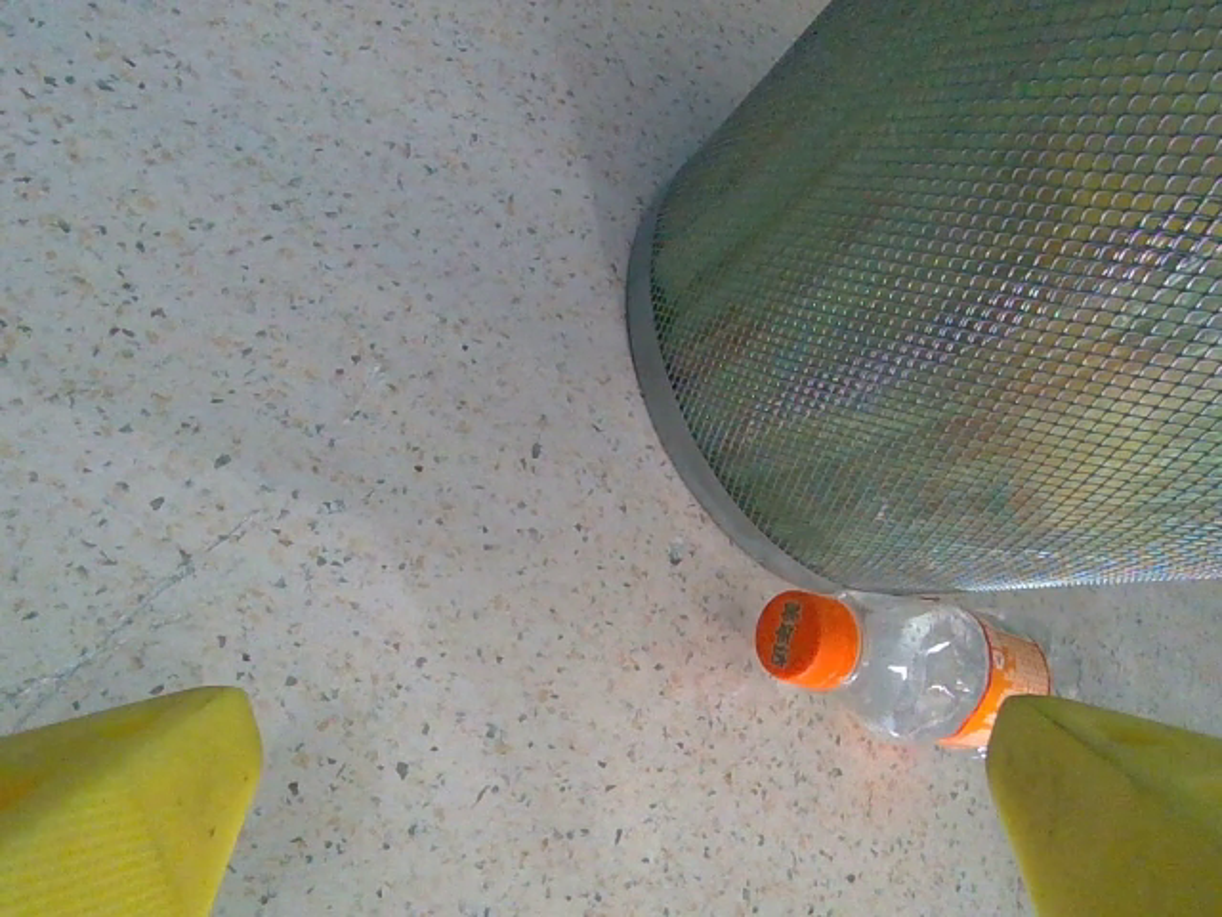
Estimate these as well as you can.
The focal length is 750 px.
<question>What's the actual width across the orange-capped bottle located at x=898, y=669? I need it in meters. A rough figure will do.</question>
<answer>Roughly 0.05 meters.</answer>
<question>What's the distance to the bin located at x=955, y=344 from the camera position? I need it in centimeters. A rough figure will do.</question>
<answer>Close to 19 centimeters.</answer>
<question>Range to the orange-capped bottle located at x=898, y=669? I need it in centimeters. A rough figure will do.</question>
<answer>About 25 centimeters.</answer>
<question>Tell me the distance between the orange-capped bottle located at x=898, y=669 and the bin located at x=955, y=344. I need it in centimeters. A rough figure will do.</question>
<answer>Close to 12 centimeters.</answer>
